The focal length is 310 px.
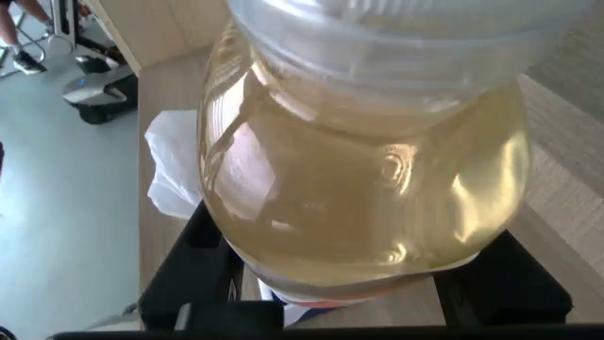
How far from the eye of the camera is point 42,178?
1.603m

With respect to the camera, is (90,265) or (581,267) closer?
(581,267)

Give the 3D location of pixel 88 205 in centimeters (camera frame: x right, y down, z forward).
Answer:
(-102.1, 18.2, 146.9)

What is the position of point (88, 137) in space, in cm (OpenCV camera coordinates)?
(-122.6, -17.4, 176.5)

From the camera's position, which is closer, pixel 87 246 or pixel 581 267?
pixel 581 267

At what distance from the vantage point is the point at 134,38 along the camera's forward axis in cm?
67.6

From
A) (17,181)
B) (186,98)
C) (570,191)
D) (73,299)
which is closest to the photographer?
(570,191)

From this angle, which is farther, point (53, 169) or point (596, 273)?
point (53, 169)

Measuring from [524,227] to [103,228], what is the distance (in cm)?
155.4

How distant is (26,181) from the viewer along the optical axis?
159.9cm

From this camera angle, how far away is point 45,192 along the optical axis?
154.7cm

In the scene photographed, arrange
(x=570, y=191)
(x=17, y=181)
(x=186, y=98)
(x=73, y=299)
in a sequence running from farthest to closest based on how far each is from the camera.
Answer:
(x=17, y=181) → (x=73, y=299) → (x=186, y=98) → (x=570, y=191)

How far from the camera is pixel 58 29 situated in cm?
146.2

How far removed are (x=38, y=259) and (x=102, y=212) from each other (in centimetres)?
29.8

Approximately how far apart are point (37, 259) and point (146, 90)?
117.4 cm

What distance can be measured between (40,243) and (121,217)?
36.0cm

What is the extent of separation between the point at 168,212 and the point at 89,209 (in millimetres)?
1345

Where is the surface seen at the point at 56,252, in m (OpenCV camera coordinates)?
(-1.065, 0.371, 1.329)

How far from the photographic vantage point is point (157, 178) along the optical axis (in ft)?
1.415

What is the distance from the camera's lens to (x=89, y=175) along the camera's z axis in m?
1.586

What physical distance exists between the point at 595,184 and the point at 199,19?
2.413 feet

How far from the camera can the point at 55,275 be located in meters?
1.265

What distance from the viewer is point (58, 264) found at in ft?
4.242
